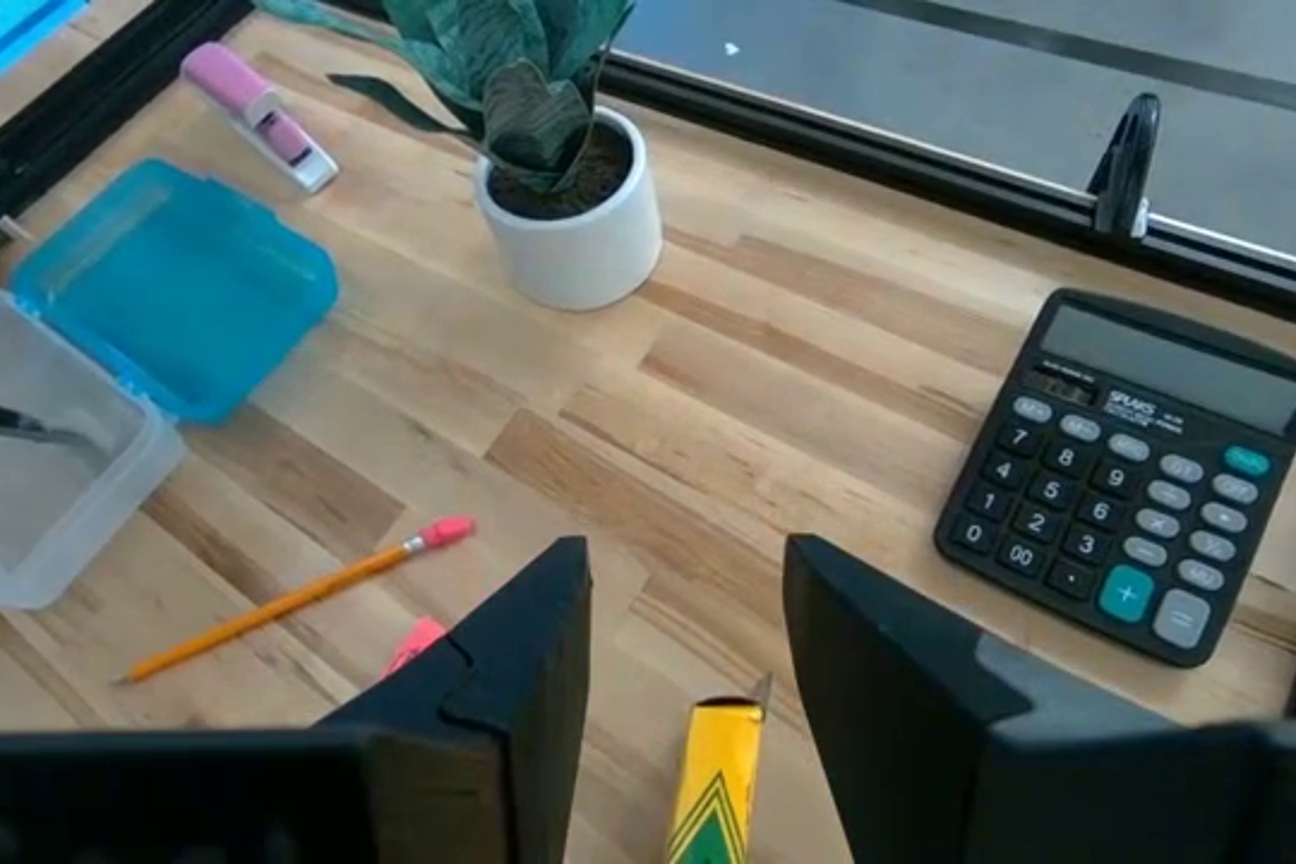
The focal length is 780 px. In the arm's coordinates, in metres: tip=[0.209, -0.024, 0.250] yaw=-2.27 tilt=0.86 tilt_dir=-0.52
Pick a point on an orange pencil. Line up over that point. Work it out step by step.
Orange pencil: at (457, 526)
Spot straight below the gripper: (763, 736)
Offset right in the image ≈ -0.154 m
Offset up in the image ≈ 0.115 m
Image right, in the arm's axes = (cos(yaw), sin(yaw)) = (cos(-2.27), sin(-2.27)) = (-0.644, -0.765)
Image up, in the arm's axes = (-sin(yaw), cos(yaw)) = (0.765, -0.644)
Move = offset right × image right + offset up × image up = -0.154 × (-0.644, -0.765) + 0.115 × (0.765, -0.644) = (0.187, 0.044) m
Target = tip + move = (0.209, -0.024) + (0.187, 0.044) = (0.396, 0.020) m
Distance to move = √(0.187² + 0.044²) = 0.192 m
Lined up to begin with (within 0.02 m)? 0.192 ≥ 0.02, so no
